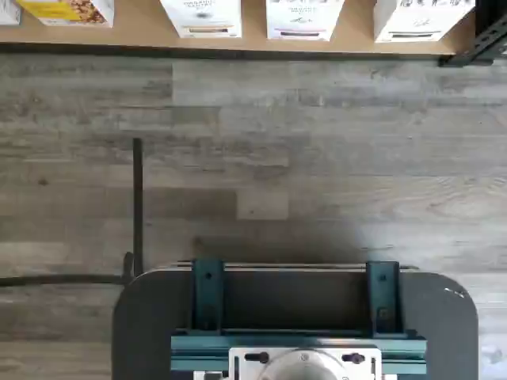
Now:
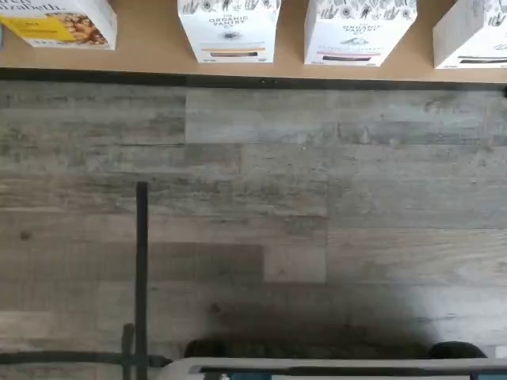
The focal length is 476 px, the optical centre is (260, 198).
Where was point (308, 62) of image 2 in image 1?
[270, 37]
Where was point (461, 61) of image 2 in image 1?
[393, 35]
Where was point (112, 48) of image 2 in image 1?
[111, 26]
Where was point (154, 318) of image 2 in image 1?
[149, 249]
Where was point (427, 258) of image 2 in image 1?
[370, 200]
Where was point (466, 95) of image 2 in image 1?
[405, 64]
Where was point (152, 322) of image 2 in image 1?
[147, 252]
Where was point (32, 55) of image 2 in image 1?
[46, 32]
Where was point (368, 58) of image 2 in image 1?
[317, 34]
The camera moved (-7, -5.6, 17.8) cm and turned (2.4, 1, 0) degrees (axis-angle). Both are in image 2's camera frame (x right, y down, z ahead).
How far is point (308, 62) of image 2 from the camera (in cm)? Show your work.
Match in image 1: (270, 37)
Lens distortion: small
Without the rotation = (270, 37) rotated by (-2.4, -1, 0) degrees = (262, 59)
Disparity in x = 262 - 308 = -46 px
Pixels from centre = 262 - 260 = 2 px
Depth = (focal length * move right - pixels from centre * move ahead) / disparity = (476 * (-7) - 2 * 17.8) / (-46) = (-3332 - 35.6) / (-46) = -3367.6 / (-46) = 73.2 cm
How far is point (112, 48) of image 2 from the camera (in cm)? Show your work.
Match in image 1: (111, 26)
Lens distortion: small
Without the rotation = (111, 26) rotated by (-2.4, -1, 0) degrees = (104, 47)
Disparity in x = 104 - 112 = -8 px, too small to triangulate
Estimated depth: about 75.9 cm
